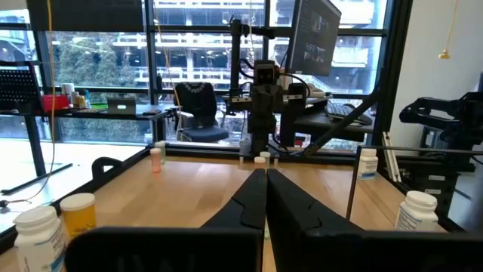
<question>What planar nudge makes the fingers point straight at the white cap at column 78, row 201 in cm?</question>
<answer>Move 27.1 centimeters left and 16.7 centimeters down to align with the white cap at column 78, row 201.</answer>
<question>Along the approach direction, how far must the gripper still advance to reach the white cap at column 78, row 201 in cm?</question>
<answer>Looks like 22.5 centimeters.</answer>
